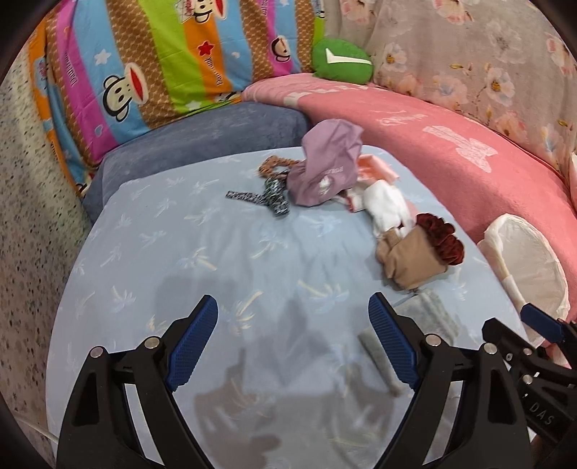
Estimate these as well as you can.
Q: What distance is point (338, 357) from the camera at? A rough figure will do. Spell it out.
A: One hundred seventy-six millimetres.
Q: point (178, 125) vs point (441, 314), which is further away
A: Point (178, 125).
Q: Find the distance between point (140, 306) and the camera. A rough figure will do. Spell it out.
A: Two hundred nine millimetres.
Q: Where along the depth axis is point (152, 130), counting from the camera? A rough figure will do. Spell it out.
A: Six hundred ninety-two millimetres.
Q: depth of point (429, 245)
A rough figure will do. Spell it out.
A: Two hundred nine millimetres.
Q: Distance, point (429, 245) to point (152, 130)? A rough figure will do. Spell it out.
A: Nine hundred seventy-four millimetres.
Q: is point (454, 283) further away than 100 millimetres from cam
A: Yes.
Q: How much distance lies between point (338, 357) and point (178, 125), point to point? A rough figure will do. Spell it out.
A: Nine hundred millimetres.
